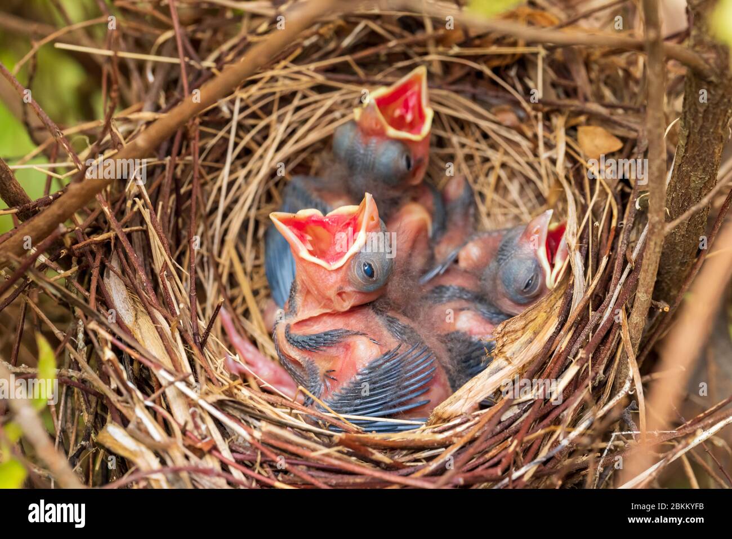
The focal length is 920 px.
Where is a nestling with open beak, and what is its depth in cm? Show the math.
Pixel: (364, 166)
Opposite edges: (267, 278), (425, 71)
Size in the image = √((425 - 267)² + (278 - 71)²) = 260 px
True size ≈ 4.8 cm
Distance = focal length × true size / size in the image = 920 × 4.8 / 260 = 17.0 cm
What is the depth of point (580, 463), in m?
0.13
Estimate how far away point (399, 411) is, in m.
0.15
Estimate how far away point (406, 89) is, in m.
0.17
